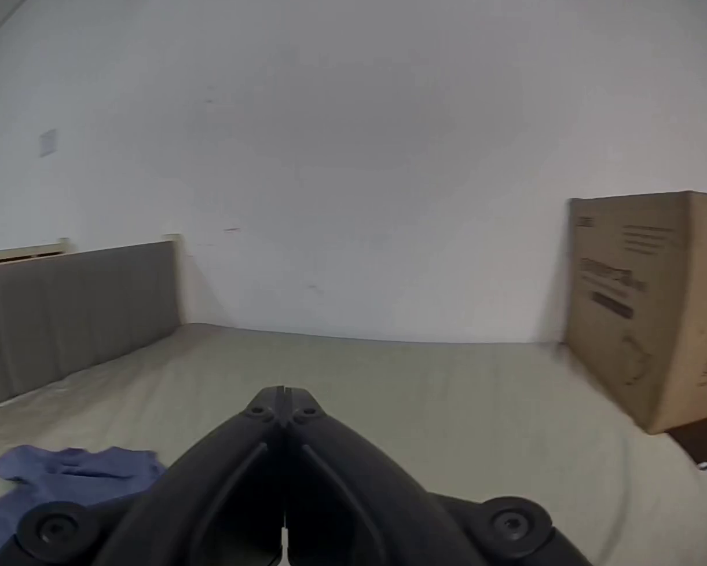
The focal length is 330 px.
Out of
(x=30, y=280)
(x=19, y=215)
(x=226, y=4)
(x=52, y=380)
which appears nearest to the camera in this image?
(x=30, y=280)

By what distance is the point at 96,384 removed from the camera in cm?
67.1

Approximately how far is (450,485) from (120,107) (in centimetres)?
188.0

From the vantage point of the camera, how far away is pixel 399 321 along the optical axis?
1.18 m

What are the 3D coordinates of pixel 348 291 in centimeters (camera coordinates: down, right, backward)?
(2.9, -1.8, -118.1)

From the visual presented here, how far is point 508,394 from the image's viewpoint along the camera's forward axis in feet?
2.48

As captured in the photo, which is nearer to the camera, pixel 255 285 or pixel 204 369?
pixel 204 369

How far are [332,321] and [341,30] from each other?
3.582 ft

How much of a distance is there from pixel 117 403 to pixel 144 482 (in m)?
0.31

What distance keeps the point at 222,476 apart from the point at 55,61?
256.7 cm

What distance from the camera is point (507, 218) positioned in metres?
1.05

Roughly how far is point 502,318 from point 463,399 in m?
0.47

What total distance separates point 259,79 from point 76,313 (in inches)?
41.68

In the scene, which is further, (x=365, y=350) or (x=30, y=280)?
(x=365, y=350)

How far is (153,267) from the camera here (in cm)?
106.5

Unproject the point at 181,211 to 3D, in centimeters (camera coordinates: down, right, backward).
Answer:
(-29.6, -71.3, -122.2)

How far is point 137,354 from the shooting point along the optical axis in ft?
2.97

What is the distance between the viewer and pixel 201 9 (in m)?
1.01

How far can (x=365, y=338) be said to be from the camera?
1216 mm

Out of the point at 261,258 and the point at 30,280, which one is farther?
the point at 261,258

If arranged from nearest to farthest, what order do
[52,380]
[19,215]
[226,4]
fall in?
1. [52,380]
2. [226,4]
3. [19,215]

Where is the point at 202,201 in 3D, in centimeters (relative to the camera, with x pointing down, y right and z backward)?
(-32.6, -60.3, -119.9)

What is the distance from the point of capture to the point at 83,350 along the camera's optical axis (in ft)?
2.41
